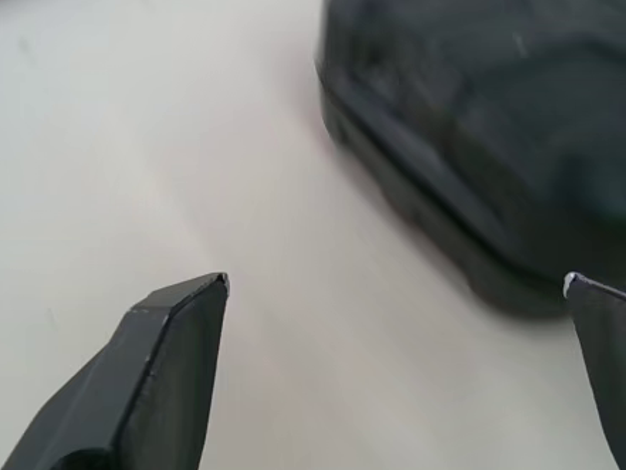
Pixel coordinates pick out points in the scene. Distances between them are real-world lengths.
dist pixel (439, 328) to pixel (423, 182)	0.048 m
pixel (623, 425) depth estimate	0.078 m
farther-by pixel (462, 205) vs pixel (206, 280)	0.077 m
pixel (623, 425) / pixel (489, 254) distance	0.094 m
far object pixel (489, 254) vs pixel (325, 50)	Pixel (325, 50)
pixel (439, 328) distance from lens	0.167 m
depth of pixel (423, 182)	0.182 m
